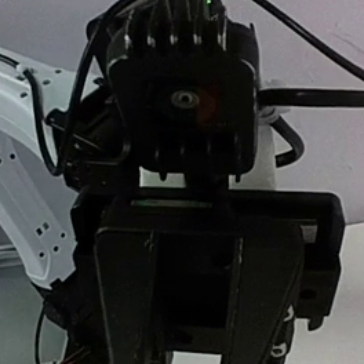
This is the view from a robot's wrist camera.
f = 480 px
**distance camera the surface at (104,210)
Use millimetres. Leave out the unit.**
175

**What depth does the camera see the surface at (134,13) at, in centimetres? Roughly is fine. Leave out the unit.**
11

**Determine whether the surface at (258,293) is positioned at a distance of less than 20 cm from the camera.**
Yes.

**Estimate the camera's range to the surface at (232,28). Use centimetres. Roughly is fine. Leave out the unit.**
11

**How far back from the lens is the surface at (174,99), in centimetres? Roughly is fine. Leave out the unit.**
12

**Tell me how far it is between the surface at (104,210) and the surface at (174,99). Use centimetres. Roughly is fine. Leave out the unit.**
7

